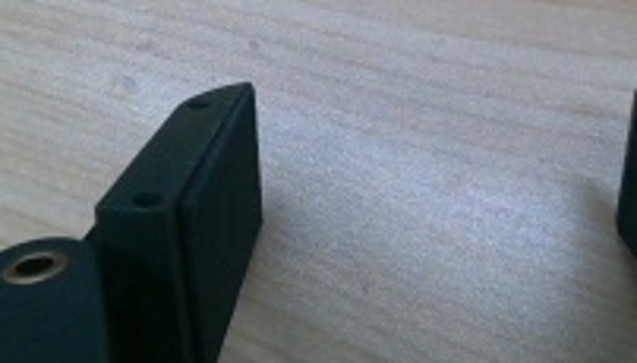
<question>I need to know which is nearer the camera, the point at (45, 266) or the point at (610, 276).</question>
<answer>the point at (45, 266)</answer>
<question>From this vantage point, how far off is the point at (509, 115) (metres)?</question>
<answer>0.115 m</answer>
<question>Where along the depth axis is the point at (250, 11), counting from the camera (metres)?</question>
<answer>0.127 m</answer>
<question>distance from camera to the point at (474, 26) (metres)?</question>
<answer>0.122 m</answer>
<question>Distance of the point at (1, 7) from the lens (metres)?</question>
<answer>0.132 m</answer>
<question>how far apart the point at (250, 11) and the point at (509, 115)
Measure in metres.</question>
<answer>0.051 m</answer>
